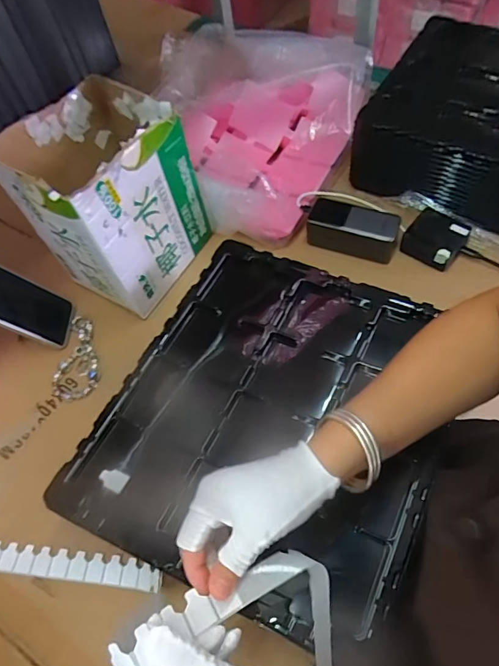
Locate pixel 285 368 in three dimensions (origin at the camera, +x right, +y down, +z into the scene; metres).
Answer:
(0.043, 0.043, 0.492)

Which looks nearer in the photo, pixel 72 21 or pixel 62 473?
pixel 62 473

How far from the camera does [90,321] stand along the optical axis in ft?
2.126

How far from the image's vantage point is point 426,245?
2.035ft

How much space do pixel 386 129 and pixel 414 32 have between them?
165.2cm

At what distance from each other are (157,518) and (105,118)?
523 mm

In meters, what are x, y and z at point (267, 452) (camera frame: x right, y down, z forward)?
(0.021, 0.128, 0.454)

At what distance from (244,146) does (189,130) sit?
10.1 cm

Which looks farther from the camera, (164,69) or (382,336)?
(164,69)

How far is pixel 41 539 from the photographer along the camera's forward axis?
492 millimetres

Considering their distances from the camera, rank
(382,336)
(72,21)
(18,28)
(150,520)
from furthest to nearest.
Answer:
1. (72,21)
2. (18,28)
3. (382,336)
4. (150,520)

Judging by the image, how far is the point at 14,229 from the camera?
0.774m

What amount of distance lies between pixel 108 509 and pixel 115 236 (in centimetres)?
30.4

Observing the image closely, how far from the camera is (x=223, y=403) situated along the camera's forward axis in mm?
475

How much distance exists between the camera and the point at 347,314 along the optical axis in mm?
516

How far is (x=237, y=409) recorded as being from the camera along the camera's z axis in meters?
0.473

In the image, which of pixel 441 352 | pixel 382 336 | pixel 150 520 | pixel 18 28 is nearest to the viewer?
pixel 441 352

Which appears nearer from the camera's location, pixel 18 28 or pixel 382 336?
pixel 382 336

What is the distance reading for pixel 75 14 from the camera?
2.994ft

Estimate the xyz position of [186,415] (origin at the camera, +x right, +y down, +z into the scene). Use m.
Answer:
(-0.065, 0.091, 0.472)

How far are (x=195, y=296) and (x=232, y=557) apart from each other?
12.81 inches

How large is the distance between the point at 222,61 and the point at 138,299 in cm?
55.6

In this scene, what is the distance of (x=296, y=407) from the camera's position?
0.466m
